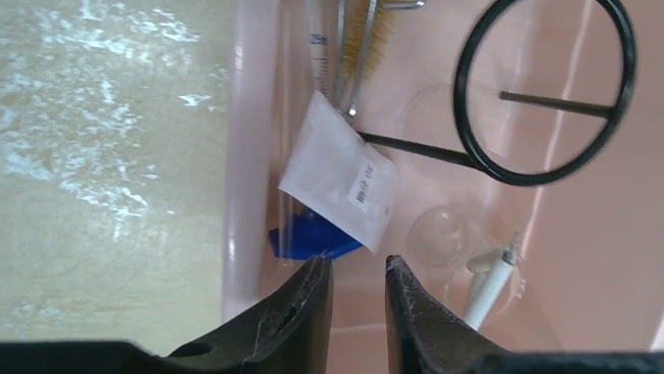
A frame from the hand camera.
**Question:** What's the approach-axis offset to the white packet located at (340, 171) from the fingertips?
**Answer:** Around 0.088 m to go.

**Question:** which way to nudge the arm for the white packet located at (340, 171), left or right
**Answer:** From what I can see, left.

